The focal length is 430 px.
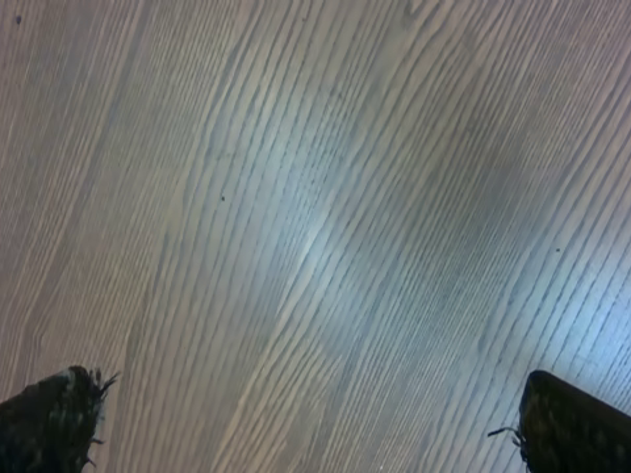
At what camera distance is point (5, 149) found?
390 mm

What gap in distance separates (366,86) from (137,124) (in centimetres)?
20.0

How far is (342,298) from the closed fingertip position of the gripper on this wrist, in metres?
0.28

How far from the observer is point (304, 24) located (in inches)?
13.42

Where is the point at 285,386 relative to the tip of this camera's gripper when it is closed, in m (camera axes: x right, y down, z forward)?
(-0.027, 0.102, 0.291)

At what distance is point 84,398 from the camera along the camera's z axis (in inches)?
3.49

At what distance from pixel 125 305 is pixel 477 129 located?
345 mm

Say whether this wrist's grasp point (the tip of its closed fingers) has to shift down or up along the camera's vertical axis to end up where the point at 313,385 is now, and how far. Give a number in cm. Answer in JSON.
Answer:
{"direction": "down", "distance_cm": 9.9}

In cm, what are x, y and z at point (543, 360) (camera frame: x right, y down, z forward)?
(19.0, 10.3, 35.2)

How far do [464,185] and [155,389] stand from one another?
1.101 feet

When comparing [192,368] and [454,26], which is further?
[192,368]

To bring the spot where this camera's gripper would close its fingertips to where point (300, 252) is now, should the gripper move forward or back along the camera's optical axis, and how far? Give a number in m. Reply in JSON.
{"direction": "forward", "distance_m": 0.272}

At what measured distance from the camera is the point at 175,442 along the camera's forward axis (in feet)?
1.34

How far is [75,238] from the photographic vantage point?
0.39 m

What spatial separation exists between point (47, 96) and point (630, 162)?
1.602 ft

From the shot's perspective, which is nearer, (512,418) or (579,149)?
(579,149)

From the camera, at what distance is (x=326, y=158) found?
353mm

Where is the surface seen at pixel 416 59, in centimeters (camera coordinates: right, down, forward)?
(7.9, -13.9, 33.3)

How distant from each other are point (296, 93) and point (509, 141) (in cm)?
17.4

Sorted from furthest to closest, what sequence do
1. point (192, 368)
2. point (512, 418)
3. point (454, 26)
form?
point (192, 368), point (512, 418), point (454, 26)

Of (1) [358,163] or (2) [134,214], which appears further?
(2) [134,214]

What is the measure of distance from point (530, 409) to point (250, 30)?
13.47 inches

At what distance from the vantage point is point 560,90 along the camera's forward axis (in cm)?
32.3

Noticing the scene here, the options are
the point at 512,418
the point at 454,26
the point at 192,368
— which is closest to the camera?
the point at 454,26

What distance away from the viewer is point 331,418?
15.14 inches

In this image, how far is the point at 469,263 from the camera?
349mm

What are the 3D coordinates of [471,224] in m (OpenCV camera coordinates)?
(0.126, -0.010, 0.345)
